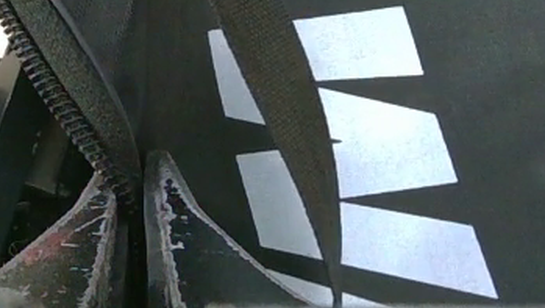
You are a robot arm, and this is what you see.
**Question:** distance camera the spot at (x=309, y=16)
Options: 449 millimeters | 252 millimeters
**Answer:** 252 millimeters

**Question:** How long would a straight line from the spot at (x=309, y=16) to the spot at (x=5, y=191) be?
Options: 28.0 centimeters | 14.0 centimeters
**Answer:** 14.0 centimeters

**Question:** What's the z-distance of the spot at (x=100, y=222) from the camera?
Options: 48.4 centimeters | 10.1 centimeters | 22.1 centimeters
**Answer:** 10.1 centimeters

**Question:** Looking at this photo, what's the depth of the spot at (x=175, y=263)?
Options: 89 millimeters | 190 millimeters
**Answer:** 89 millimeters

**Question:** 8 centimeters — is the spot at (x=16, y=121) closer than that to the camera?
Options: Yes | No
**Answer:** No

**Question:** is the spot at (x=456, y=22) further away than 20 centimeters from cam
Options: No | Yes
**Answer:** Yes

